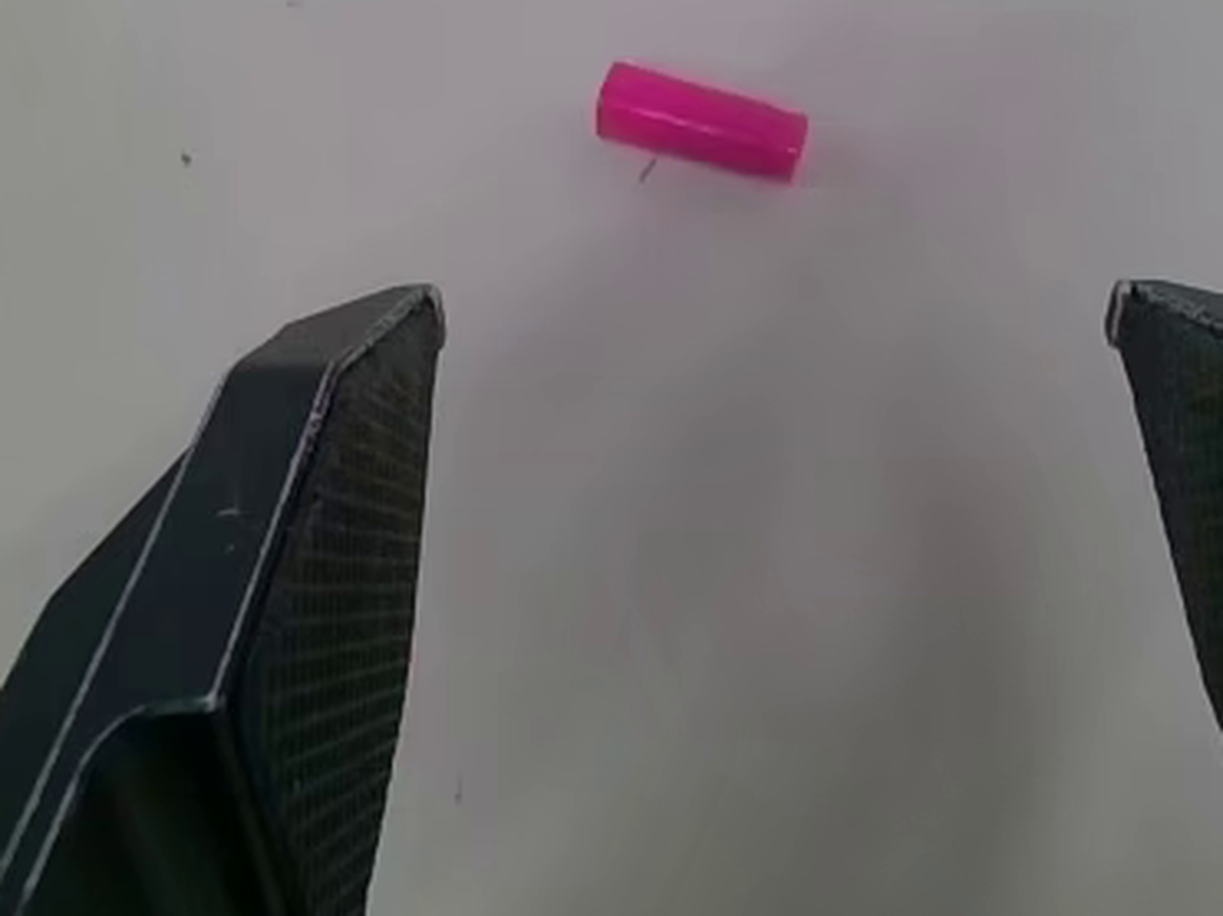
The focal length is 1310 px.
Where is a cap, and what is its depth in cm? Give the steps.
Location: (703, 123)
Opposite edges: (598, 94), (800, 155)
Apparent span = √((800 - 598)² + (155 - 94)²) = 211 px
Real span ≈ 2.8 cm
Depth = focal length × real span / apparent span = 1310 × 2.8 / 211 = 17.4 cm
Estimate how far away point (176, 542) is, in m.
0.07
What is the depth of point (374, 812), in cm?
7.7
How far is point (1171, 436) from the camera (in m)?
0.09
